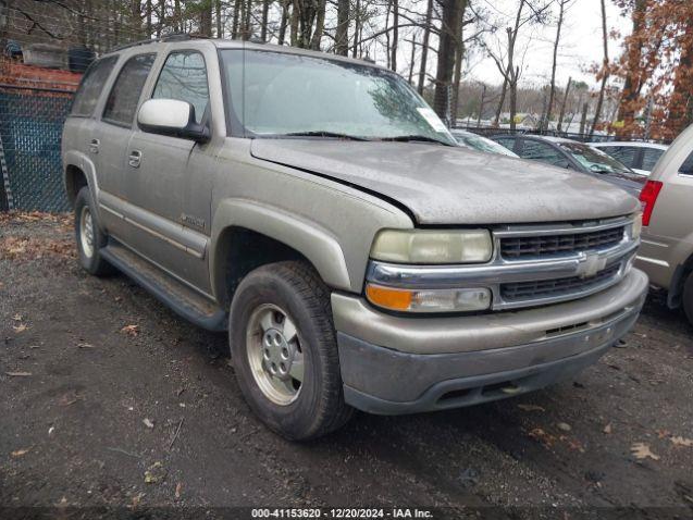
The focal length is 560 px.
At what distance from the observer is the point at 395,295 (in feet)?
6.91

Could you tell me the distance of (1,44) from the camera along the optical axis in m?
12.4

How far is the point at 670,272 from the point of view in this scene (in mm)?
4647

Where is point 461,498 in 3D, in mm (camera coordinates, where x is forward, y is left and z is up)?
(2428, -499, -1033)

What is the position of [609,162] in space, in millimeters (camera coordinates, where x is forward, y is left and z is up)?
(9020, -4231, 1565)

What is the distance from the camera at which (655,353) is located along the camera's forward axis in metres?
4.29

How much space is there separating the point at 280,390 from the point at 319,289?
68cm

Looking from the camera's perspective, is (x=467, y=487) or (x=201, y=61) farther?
(x=201, y=61)

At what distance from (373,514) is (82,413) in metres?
1.65

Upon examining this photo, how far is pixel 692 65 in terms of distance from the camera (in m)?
16.5

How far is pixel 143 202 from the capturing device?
3821 mm

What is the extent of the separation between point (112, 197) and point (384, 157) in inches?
97.0

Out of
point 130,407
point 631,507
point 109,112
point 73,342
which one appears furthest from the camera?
point 109,112

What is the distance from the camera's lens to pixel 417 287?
6.87 ft

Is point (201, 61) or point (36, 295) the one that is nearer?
point (201, 61)

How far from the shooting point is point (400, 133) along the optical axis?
360 cm

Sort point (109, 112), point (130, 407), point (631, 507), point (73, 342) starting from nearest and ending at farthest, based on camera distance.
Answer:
point (631, 507)
point (130, 407)
point (73, 342)
point (109, 112)

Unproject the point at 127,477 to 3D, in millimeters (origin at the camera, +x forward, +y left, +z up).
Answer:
(2464, 961, -953)

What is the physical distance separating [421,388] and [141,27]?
1469 cm

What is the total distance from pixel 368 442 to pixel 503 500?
2.30 ft

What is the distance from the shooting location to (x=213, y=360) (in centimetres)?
368

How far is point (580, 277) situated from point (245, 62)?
7.42ft

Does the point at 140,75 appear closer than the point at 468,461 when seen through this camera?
No
